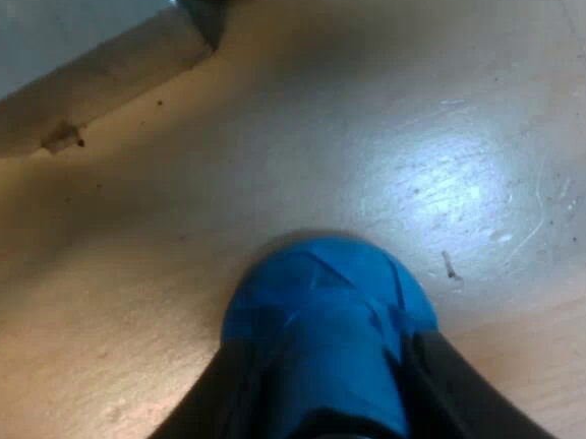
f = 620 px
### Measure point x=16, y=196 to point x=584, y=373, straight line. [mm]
139 millimeters.

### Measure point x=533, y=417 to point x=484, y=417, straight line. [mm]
79 millimeters.

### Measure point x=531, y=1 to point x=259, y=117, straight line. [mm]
65 millimeters.

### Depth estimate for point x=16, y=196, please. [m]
0.14 meters.

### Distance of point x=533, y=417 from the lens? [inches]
6 inches.

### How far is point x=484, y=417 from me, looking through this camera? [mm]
82 millimeters.

